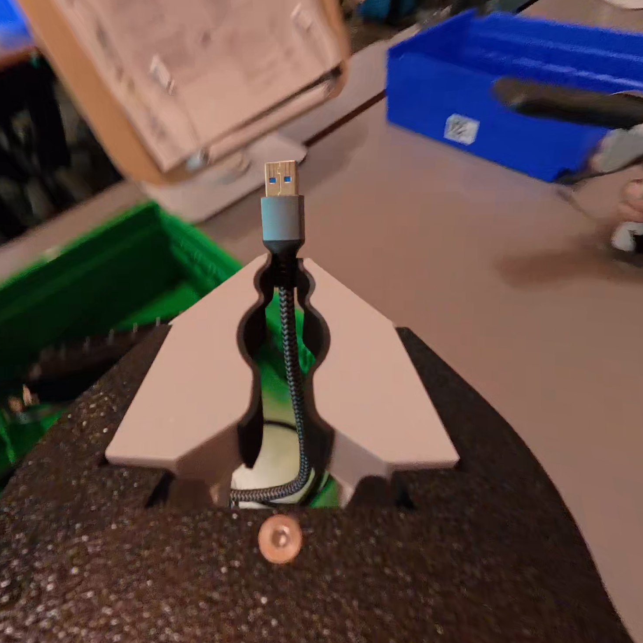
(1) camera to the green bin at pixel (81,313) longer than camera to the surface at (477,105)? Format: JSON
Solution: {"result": false}
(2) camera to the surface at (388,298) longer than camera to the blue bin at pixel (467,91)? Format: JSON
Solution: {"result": false}
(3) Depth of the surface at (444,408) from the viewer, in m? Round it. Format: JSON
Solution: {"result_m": 0.08}
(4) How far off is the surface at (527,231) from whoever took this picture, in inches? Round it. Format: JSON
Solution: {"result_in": 17}
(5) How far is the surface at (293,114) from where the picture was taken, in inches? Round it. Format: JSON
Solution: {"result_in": 16}
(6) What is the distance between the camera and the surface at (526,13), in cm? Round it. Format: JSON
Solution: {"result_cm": 86}
